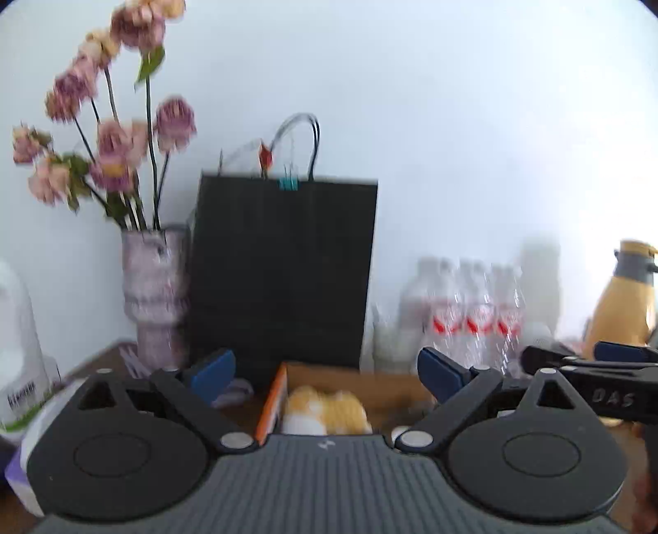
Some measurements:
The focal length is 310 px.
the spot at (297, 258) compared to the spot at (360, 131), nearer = the spot at (297, 258)
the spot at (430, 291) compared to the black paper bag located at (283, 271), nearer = the black paper bag located at (283, 271)
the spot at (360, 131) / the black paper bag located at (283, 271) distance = 26.9 cm
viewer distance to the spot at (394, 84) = 45.5 cm
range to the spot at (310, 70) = 44.8 cm
